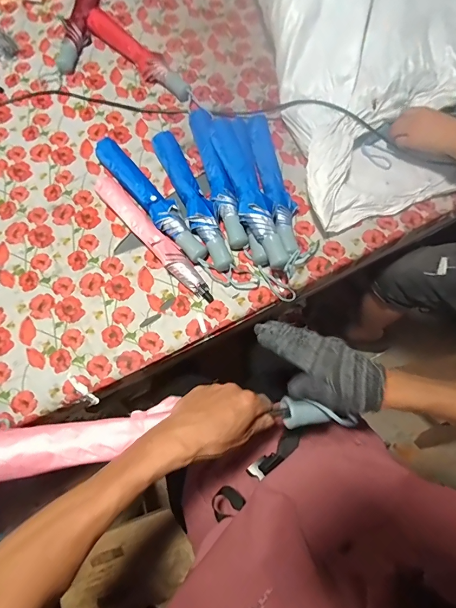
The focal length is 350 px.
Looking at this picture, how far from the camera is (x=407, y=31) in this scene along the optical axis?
729 mm

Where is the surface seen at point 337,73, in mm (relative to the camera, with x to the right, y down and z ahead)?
(230, -483, 740)

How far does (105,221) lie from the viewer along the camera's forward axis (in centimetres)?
73.2

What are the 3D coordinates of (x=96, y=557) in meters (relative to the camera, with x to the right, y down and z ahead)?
(-0.234, 0.452, 0.629)

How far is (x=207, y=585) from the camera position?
28.6cm

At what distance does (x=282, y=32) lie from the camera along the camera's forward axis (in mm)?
754

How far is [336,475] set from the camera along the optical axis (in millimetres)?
422

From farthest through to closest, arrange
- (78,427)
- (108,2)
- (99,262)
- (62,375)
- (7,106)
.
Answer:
(108,2), (7,106), (99,262), (62,375), (78,427)

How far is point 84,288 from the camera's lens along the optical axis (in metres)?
0.678

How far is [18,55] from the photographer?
89.3 cm

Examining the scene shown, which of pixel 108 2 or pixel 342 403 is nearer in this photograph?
pixel 342 403

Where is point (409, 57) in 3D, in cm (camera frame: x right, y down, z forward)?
(37.0, -50.3, 72.1)

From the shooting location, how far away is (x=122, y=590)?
604 millimetres

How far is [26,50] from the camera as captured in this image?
89.8 cm

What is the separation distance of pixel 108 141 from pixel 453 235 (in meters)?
0.827

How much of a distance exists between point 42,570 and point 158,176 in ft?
2.274

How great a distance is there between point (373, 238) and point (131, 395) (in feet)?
2.665

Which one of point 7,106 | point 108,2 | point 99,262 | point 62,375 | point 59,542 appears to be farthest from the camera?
point 108,2

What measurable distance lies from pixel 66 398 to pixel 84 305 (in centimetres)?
17.0

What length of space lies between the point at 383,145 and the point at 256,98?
0.319 meters

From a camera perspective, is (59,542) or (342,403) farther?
(342,403)

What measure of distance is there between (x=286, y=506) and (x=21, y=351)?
53.2 centimetres
